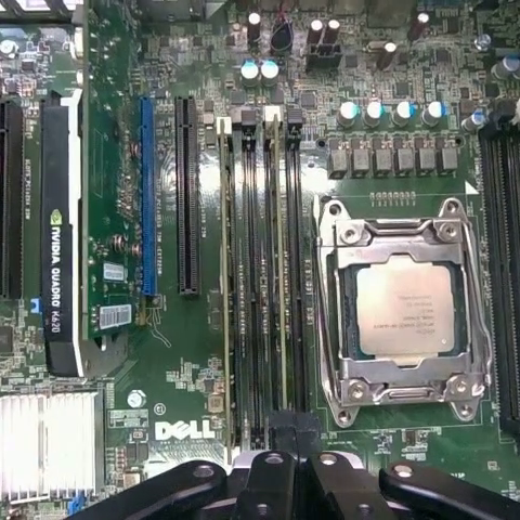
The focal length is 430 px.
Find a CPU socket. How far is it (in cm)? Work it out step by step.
Location: (404, 309)
Edges: (398, 219), (406, 403)
Size in pixels = sqrt((406 - 398)^2 + (403 - 219)^2) = 184 px
Real size: about 8.2 cm
Depth = focal length * real size / size in pixels = 430 * 8.2 / 184 = 19.2 cm
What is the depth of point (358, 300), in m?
0.191
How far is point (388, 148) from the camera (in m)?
0.198
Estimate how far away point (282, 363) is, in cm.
19.2
